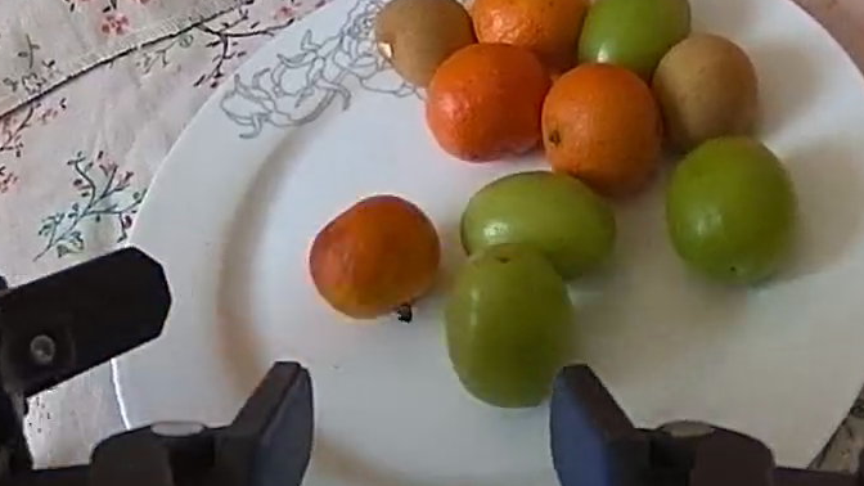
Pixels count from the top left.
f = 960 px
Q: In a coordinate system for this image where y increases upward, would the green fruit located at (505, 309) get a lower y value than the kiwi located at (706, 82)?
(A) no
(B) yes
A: B
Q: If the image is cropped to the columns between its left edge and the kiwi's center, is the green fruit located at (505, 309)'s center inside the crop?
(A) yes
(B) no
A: A
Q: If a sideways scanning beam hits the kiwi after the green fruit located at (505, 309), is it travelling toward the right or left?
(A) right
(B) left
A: A
